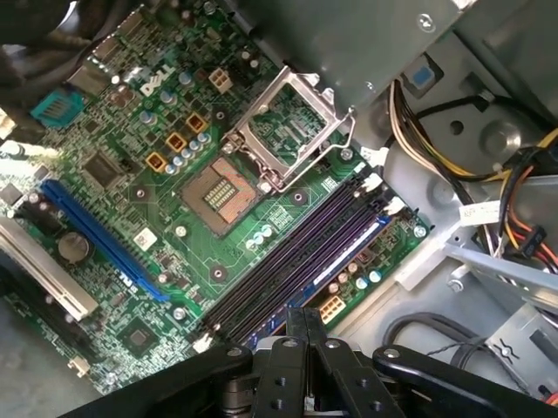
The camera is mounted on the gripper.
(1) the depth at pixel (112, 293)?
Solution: Approx. 235mm.
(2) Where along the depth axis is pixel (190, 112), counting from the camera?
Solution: Approx. 228mm.
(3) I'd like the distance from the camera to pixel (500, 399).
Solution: Approx. 82mm.
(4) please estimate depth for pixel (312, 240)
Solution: Approx. 228mm.
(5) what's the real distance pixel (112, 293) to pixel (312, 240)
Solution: Approx. 142mm.
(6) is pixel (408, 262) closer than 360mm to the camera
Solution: Yes.
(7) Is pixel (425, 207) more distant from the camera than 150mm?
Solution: Yes.
